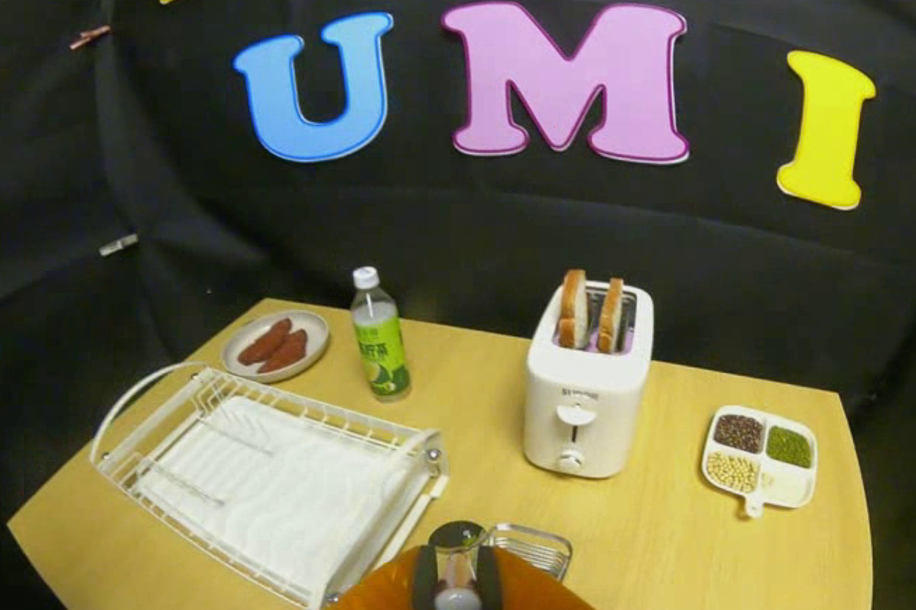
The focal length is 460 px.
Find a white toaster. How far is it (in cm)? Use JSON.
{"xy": [588, 383], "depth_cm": 40.7}
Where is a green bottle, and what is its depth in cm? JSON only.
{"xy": [379, 335], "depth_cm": 55.6}
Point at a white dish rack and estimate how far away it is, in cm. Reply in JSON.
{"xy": [268, 476], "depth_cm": 51.2}
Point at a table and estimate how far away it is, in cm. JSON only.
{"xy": [703, 544], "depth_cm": 38.9}
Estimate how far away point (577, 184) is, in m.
0.602
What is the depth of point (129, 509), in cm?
47.7
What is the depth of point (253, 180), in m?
0.766
